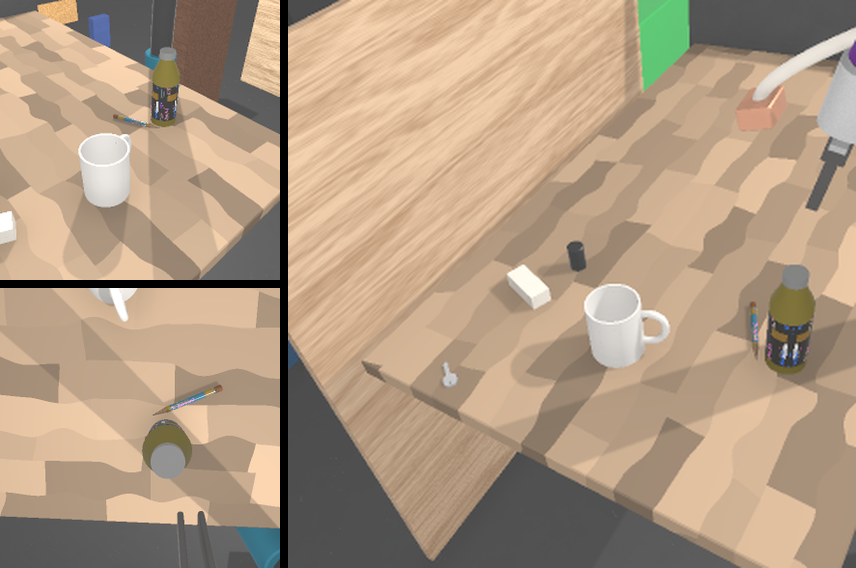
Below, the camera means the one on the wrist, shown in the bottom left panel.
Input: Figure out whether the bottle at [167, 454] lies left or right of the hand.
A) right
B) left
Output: B)
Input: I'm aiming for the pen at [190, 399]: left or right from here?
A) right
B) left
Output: A)
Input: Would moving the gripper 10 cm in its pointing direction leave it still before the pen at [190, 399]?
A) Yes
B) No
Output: A)
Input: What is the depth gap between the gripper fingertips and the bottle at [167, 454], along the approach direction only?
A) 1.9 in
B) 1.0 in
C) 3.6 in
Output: C)
